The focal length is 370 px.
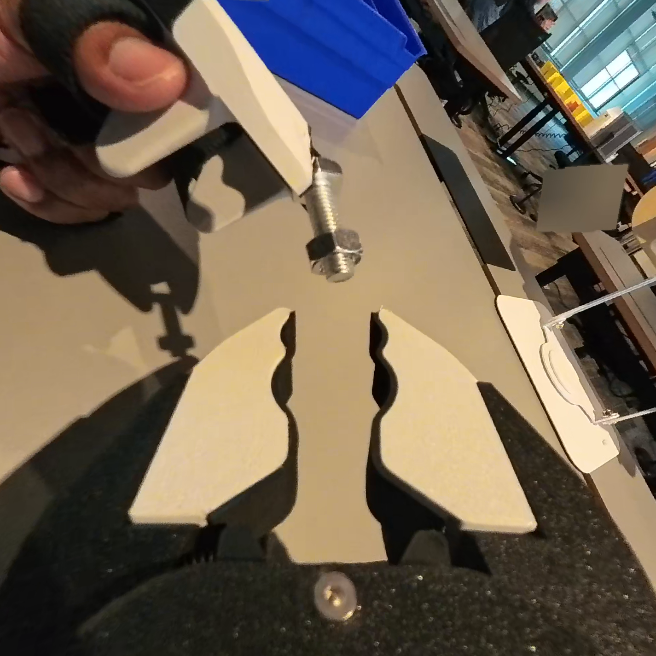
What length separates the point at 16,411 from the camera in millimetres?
149

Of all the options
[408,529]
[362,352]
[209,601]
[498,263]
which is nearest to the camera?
[209,601]

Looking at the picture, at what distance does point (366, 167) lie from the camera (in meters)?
0.43

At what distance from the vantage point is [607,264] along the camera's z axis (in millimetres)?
1528

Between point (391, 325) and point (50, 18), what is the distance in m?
0.13

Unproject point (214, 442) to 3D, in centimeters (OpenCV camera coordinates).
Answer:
(-2.3, 2.3, 7.4)

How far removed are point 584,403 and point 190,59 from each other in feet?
1.79

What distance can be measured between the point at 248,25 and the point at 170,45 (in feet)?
1.05

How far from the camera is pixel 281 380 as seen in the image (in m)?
0.10

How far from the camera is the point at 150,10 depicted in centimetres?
10.8

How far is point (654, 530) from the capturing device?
0.44 metres

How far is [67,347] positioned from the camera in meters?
0.17

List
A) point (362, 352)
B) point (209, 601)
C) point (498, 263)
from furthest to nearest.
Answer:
point (498, 263)
point (362, 352)
point (209, 601)

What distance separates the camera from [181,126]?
0.11 metres

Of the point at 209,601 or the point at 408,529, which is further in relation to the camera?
the point at 408,529

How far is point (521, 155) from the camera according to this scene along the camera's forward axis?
5001mm

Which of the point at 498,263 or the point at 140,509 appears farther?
the point at 498,263

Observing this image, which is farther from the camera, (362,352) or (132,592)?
(362,352)

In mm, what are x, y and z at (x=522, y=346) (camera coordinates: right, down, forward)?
(238, 24, 449)

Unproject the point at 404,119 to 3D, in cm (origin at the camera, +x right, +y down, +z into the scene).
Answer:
(12.1, -32.6, 58.8)

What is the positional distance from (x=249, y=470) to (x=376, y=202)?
0.38 meters

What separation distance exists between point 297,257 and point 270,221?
0.04 metres

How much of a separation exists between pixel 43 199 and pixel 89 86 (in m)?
0.07
